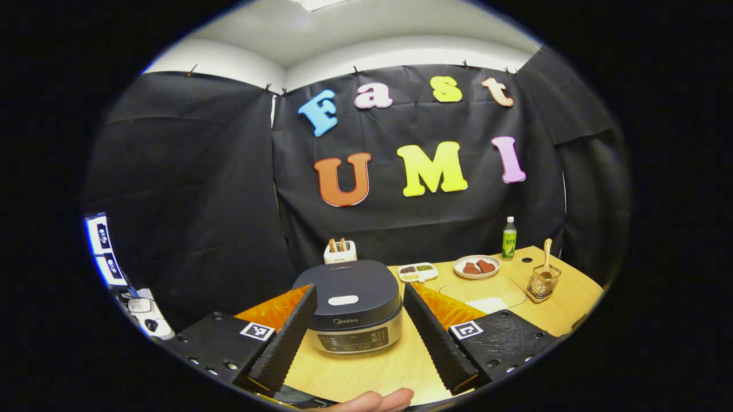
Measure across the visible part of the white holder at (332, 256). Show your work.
Physical size: about 11.7 cm
Opposite edges: (323, 254), (356, 250)
Size in the image = sqrt((356 - 323)^2 + (254 - 250)^2) = 33 px
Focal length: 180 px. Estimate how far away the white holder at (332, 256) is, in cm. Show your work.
Distance from the camera = focal length * physical size / size in the image = 180 * 11.7 / 33 = 63.8 cm
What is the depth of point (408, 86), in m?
0.816
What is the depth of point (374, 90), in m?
0.858
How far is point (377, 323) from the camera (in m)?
0.226
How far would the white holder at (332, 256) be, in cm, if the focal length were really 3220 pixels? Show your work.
Distance from the camera = focal length * physical size / size in the image = 3220 * 11.7 / 33 = 1141.6 cm
